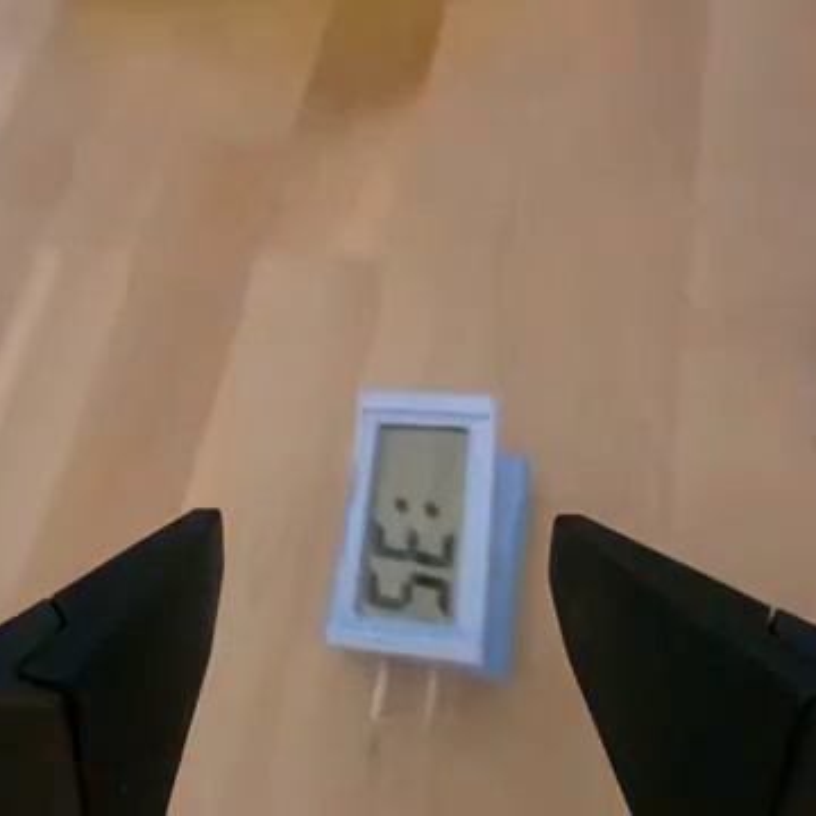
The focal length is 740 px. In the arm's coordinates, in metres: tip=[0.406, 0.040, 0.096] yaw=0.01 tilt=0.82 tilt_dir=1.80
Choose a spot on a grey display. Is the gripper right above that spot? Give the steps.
Grey display: at (422, 545)
Spot straight below the gripper: (425, 615)
Gap right in the picture ~ 0.000 m
Gap up in the picture ~ 0.016 m
Picture right, in the arm's axes = (cos(yaw), sin(yaw)) = (cos(0.01), sin(0.01)) = (1.000, 0.010)
Picture up, in the arm's axes = (-sin(yaw), cos(yaw)) = (-0.010, 1.000)
Move = gap right * picture right + gap up * picture up = 0.000 * (1.000, 0.010) + 0.016 * (-0.010, 1.000) = (0.000, 0.016) m
Goal = tip + move = (0.406, 0.040) + (0.000, 0.016) = (0.406, 0.056) m
Length of the move = sqrt(0.000**2 + 0.016**2) = 0.016 m
Lined up (within 0.02 m)? 0.016 < 0.02, so yes
